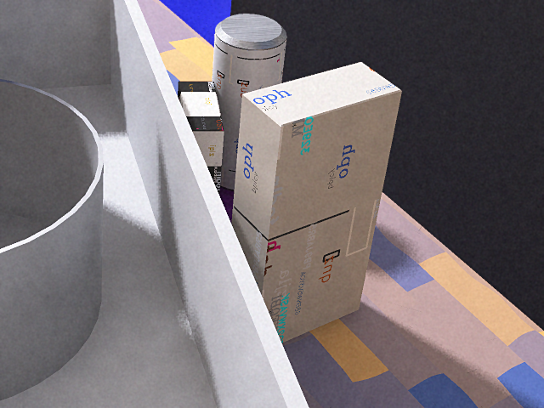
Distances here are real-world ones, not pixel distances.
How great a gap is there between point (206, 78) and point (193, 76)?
12 millimetres

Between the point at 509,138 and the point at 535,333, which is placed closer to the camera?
the point at 535,333

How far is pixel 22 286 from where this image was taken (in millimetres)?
537

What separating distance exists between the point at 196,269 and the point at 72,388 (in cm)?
10.5

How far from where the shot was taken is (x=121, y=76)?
0.821m

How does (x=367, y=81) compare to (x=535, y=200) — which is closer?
(x=367, y=81)

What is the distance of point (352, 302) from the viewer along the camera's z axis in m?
0.664

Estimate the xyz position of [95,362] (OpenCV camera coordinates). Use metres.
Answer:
(-0.112, 0.100, 0.611)

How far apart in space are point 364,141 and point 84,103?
14.23 inches

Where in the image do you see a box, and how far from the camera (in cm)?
(313, 190), 57.2 cm

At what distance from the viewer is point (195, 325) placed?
62.6 cm

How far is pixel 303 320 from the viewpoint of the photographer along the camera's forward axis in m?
0.641

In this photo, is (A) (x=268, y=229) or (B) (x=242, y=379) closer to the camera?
(B) (x=242, y=379)

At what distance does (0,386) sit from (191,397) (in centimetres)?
11.4

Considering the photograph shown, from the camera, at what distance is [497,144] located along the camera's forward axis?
1.049m

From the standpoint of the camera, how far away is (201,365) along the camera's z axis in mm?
618

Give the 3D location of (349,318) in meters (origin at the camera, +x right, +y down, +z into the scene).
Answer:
(0.054, 0.079, 0.669)

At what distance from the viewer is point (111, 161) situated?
2.584 ft
